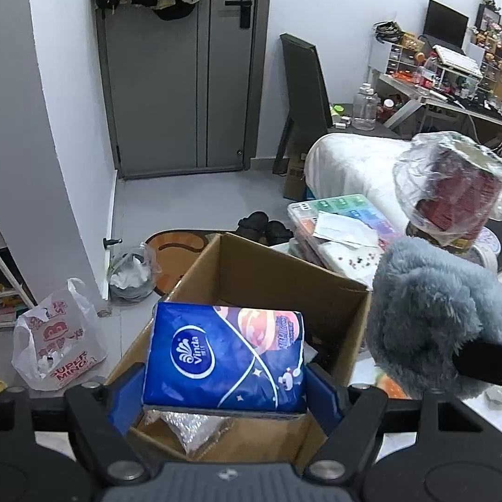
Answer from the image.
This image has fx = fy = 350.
approx. length of the blue tissue pack (m)	0.067
farthest of the plastic bag located at (59, 338) and the blue tissue pack	plastic bag
the cardboard box located at (234, 271) z-depth (m)	0.360
the grey furry plush z distance from camera (m)	0.136
